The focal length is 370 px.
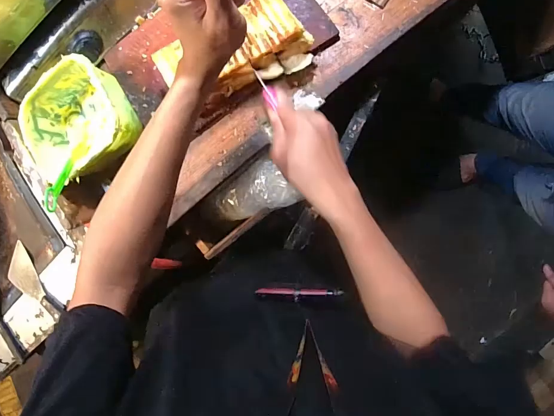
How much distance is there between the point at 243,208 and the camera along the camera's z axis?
22.77 inches

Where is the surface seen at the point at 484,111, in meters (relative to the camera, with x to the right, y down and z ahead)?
(0.812, -0.359, 1.229)

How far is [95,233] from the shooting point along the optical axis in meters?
0.29

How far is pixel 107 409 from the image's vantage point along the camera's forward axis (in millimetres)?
215

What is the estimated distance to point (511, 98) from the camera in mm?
794

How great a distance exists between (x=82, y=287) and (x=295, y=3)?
43.2cm

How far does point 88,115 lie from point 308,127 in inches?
14.24

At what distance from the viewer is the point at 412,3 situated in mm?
447

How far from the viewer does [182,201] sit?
1.699 feet

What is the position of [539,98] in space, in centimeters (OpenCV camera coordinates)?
(63.2, -24.8, 68.4)

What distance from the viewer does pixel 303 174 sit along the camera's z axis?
1.231 ft

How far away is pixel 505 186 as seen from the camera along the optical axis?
4.173 feet

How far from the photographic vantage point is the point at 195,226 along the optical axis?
73.4 centimetres

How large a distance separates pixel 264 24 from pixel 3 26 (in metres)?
0.41

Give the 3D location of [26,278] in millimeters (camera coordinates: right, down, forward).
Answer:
(-481, 145, 582)

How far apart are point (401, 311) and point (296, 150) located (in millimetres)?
199
